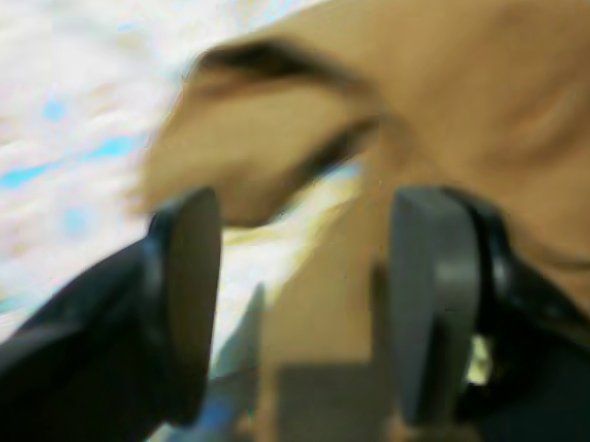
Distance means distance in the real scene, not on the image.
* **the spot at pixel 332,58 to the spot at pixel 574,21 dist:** 9 cm
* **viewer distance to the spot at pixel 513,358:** 8 cm
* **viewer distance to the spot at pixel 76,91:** 23 cm
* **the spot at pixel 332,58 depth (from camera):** 21 cm
